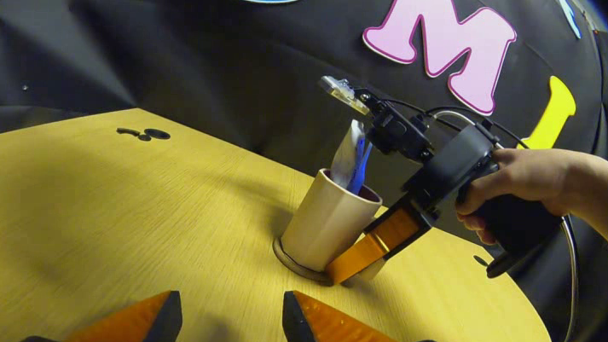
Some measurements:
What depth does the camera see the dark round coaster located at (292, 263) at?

0.277 m.

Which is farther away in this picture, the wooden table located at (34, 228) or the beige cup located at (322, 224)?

The beige cup.

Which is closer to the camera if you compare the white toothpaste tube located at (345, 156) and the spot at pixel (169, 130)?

The white toothpaste tube located at (345, 156).

